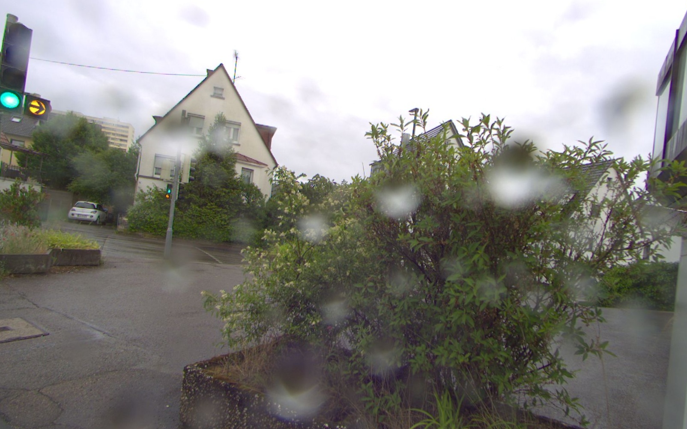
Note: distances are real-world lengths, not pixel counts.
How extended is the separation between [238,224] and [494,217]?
24099 mm

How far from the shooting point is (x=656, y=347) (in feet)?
21.3

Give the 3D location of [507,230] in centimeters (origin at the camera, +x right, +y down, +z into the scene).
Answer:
(83, 8, 212)

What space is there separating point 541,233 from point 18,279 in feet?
25.2

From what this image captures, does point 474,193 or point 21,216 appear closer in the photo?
point 474,193

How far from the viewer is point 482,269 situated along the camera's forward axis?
6.51 ft

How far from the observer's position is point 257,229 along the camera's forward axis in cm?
2540

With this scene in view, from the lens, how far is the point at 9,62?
5.44m

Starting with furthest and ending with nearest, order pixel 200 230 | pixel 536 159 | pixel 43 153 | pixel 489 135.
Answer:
pixel 43 153 > pixel 200 230 > pixel 536 159 > pixel 489 135

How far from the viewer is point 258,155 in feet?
93.3

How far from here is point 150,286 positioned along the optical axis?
748 cm

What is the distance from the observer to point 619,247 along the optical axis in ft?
7.35

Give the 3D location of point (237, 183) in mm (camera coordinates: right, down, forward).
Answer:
(-6369, -1779, 25765)

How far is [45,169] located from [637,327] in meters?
42.4

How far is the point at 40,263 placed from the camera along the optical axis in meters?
7.07

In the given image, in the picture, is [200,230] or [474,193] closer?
[474,193]

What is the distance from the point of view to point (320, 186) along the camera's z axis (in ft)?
128

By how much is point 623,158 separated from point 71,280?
25.9ft

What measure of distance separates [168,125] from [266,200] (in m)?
7.51

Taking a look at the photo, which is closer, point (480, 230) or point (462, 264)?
point (462, 264)

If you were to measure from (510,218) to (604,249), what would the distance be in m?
0.79

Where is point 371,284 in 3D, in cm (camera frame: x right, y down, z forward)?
(19, 45, 280)

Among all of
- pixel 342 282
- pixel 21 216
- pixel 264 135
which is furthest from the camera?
pixel 264 135
